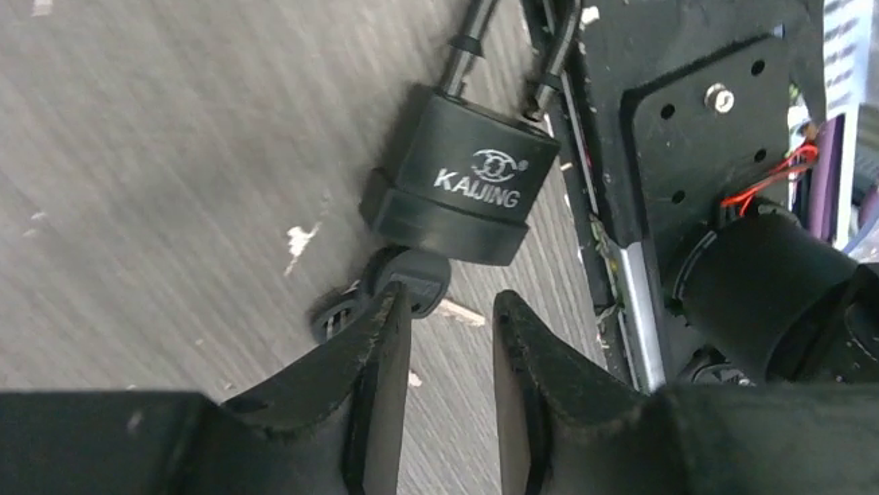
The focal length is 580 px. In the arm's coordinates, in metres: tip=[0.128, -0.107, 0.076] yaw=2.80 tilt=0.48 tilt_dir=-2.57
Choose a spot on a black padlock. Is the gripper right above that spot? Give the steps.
Black padlock: pixel (454, 182)
Where the gripper would land: (408, 225)
Gap right in the image ≈ 0.014 m
Gap up in the image ≈ 0.014 m
Image right, in the arm's axes = (cos(yaw), sin(yaw)) = (cos(2.80), sin(2.80)) = (-0.942, 0.335)
Image up, in the arm's axes = (-sin(yaw), cos(yaw)) = (-0.335, -0.942)
Move = gap right * image right + gap up * image up = 0.014 * (-0.942, 0.335) + 0.014 * (-0.335, -0.942) = (-0.018, -0.008) m
Target = tip + move = (0.128, -0.107) + (-0.018, -0.008) = (0.110, -0.115) m
Distance to move = sqrt((-0.018)^2 + (-0.008)^2) = 0.01970 m
Lined up (within 0.02 m)? 0.01970 < 0.02, so yes
